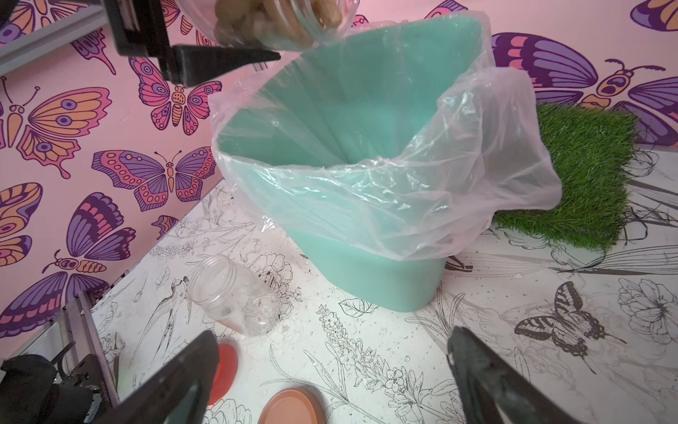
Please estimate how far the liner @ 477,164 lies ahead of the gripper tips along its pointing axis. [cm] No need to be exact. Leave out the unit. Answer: 7
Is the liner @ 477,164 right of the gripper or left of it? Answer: right
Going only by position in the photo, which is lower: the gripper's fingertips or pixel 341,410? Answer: pixel 341,410
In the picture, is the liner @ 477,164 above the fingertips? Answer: yes
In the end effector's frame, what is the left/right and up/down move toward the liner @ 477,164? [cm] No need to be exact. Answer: right: 8 and up: 5
